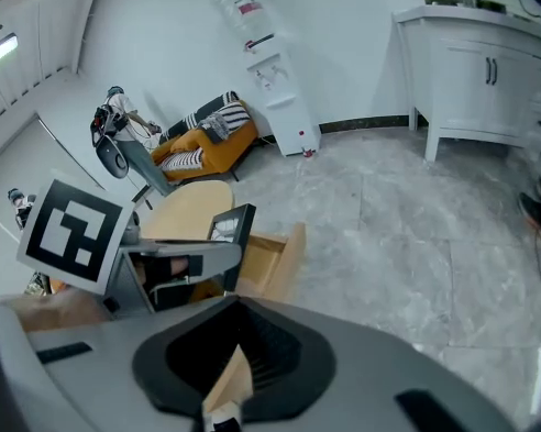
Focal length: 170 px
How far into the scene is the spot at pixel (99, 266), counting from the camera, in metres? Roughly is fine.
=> Close to 0.07 metres.
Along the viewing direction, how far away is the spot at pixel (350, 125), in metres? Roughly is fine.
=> Looks like 1.24 metres.
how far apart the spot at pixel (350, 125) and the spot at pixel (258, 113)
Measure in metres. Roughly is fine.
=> It's about 0.81 metres.
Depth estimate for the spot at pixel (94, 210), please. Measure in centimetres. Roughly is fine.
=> About 7 centimetres from the camera.
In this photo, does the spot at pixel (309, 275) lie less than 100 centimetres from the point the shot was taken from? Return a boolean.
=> true
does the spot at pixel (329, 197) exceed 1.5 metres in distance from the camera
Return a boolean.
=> false
